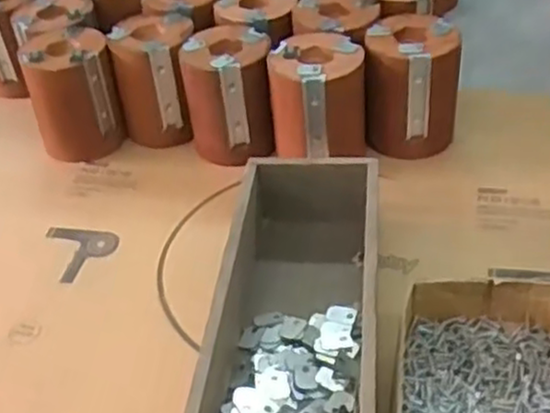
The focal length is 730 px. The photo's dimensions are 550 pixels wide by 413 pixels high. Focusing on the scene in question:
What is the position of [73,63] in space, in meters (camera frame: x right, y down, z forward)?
(-0.175, -0.125, 0.634)

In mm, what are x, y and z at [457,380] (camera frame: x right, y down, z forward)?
(112, 106, 450)

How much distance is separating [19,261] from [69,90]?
15.8 centimetres

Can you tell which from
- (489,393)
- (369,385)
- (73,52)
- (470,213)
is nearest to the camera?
(369,385)

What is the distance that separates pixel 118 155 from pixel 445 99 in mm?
303

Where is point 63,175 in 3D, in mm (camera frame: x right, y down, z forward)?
(-193, -28, 664)

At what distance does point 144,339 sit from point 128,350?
13 mm

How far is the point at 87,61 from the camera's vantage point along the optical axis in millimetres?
637

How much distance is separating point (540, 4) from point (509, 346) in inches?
20.71

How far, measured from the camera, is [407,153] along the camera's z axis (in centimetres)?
64.4

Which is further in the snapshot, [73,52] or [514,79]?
[514,79]

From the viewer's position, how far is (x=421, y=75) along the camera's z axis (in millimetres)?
592

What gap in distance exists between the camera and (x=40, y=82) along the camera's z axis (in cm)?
62.6

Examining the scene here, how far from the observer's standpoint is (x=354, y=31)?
62.6 cm

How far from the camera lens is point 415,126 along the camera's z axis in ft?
2.050

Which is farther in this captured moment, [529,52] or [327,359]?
[529,52]

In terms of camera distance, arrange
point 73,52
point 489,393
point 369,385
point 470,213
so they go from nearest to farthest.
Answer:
point 369,385, point 489,393, point 470,213, point 73,52

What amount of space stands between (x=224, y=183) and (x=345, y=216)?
0.119 m

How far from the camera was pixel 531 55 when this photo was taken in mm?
772

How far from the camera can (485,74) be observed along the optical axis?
75.1 centimetres

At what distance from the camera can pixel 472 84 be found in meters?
0.741

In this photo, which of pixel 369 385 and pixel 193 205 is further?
pixel 193 205

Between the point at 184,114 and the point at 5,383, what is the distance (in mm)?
291
